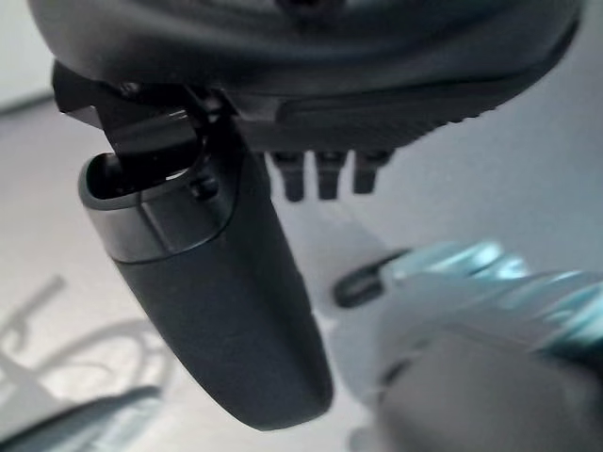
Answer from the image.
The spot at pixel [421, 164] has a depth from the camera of 0.61 metres.
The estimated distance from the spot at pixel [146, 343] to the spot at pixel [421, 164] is 0.68 metres.
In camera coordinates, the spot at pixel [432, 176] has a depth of 0.61 metres.
